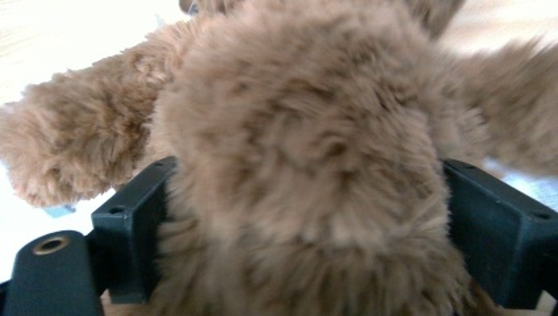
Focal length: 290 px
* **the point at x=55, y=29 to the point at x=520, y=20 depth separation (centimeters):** 14.9
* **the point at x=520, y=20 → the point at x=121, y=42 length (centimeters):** 30.0
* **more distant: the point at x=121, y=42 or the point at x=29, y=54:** point at x=29, y=54
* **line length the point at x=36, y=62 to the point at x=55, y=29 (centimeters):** 4.2
